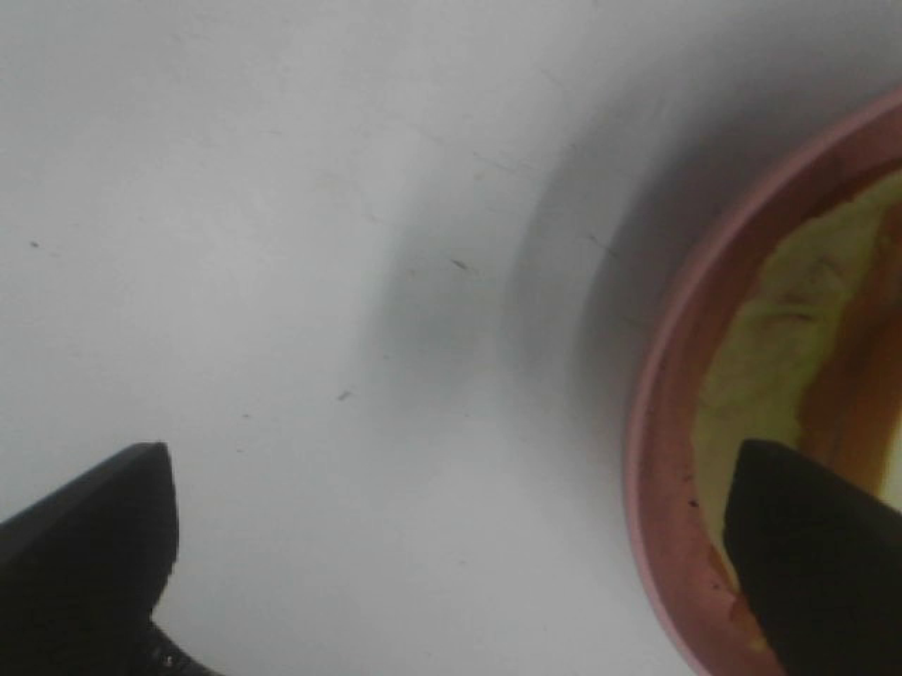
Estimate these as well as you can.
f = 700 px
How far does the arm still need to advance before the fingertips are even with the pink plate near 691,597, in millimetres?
65mm.
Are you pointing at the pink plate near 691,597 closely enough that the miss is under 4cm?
Nope.
